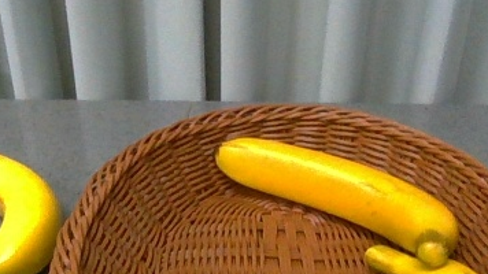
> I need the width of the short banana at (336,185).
4.0 centimetres.
